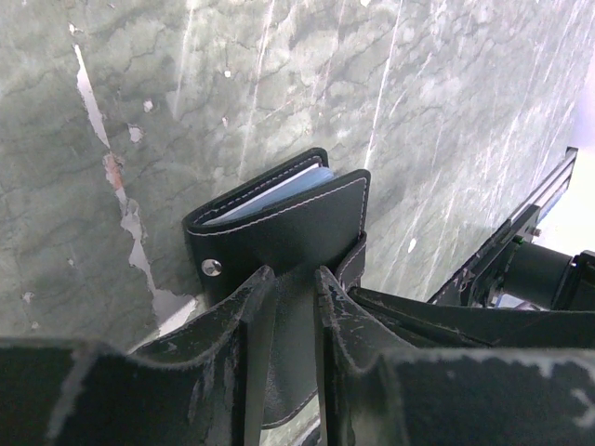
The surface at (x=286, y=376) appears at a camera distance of 17.9 cm.
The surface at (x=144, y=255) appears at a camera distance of 12.9 cm.
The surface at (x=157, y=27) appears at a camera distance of 11.0 cm.
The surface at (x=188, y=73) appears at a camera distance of 12.1 cm.
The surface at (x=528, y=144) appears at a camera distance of 40.3 cm.
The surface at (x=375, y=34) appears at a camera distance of 17.7 cm.
